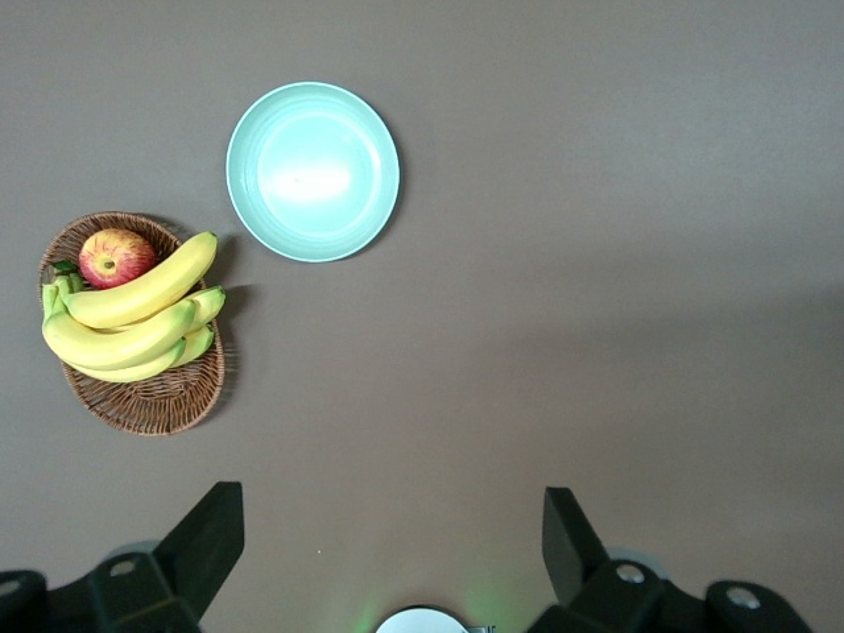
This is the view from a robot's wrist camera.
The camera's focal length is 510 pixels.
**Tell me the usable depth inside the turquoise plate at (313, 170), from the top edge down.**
~1.9 centimetres

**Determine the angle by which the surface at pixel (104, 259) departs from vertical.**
~81 degrees

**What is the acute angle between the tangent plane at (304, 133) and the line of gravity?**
~89 degrees

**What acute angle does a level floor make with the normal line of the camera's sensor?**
~78 degrees

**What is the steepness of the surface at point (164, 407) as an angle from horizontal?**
~30 degrees

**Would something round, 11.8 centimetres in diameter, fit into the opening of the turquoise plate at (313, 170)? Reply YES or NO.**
YES

